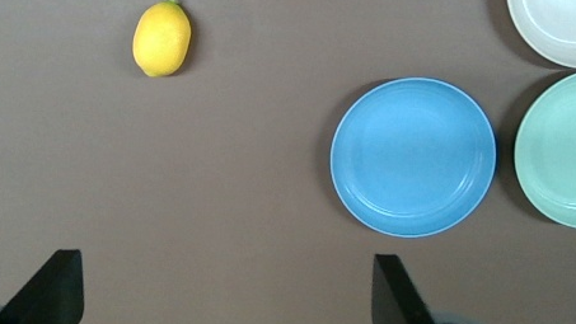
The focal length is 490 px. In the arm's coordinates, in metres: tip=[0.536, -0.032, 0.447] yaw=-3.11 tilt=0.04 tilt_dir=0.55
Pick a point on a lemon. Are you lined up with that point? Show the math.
Lemon: pixel (163, 28)
Where the gripper would land: (265, 102)
Offset right in the picture ~ -0.110 m
Offset up in the picture ~ 0.092 m
Picture right, in the arm's axes = (cos(yaw), sin(yaw)) = (cos(-3.11), sin(-3.11)) = (-1.000, -0.032)
Picture up, in the arm's axes = (-sin(yaw), cos(yaw)) = (0.032, -1.000)
Move = offset right * picture right + offset up * picture up = -0.110 * (-1.000, -0.032) + 0.092 * (0.032, -1.000) = (0.113, -0.088) m
New position = tip + move = (0.536, -0.032) + (0.113, -0.088) = (0.649, -0.120) m
Distance to move = sqrt(0.113**2 + (-0.088)**2) = 0.143 m
Lined up (within 0.02 m)? 0.143 >= 0.02, so no
